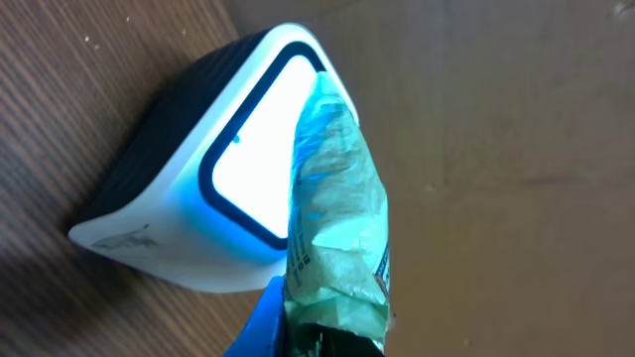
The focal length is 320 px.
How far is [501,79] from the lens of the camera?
0.19m

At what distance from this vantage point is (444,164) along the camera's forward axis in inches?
9.18

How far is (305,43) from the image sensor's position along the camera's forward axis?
5.53 inches

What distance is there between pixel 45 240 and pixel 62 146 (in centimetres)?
4.0

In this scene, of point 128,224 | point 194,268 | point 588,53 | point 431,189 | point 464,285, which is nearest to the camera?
point 128,224

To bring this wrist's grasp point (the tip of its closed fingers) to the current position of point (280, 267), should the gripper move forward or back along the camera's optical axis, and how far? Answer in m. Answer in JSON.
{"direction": "forward", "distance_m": 0.056}

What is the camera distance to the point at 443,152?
22.9 centimetres

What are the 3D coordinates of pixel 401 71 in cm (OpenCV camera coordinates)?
(5.7, -6.9, 21.2)

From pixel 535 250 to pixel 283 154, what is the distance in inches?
8.46

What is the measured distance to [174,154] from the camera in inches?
4.38

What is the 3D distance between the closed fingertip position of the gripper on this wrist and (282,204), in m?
0.06

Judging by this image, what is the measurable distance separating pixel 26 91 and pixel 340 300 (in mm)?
149

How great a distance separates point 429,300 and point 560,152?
187 millimetres

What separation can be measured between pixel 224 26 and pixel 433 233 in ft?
0.75

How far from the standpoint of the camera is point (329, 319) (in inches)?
2.66

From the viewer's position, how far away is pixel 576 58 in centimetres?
16.9

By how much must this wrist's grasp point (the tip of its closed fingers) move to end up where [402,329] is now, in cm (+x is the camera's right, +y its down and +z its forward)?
(9.9, 13.7, 26.6)

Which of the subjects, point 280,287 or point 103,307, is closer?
point 280,287

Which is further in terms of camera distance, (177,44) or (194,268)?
(177,44)

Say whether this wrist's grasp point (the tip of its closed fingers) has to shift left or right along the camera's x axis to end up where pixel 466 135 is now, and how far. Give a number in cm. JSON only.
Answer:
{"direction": "right", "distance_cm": 10.3}

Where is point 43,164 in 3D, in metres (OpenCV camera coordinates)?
(-0.112, -0.005, 0.131)

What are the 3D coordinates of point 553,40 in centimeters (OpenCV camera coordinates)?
(12.7, -7.3, 17.0)

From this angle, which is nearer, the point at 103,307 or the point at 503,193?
the point at 103,307

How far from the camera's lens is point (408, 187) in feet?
0.84

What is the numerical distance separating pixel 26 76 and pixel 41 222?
59 mm

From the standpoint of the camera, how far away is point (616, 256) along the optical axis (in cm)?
21.7

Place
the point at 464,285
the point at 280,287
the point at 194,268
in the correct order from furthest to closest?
the point at 464,285
the point at 194,268
the point at 280,287
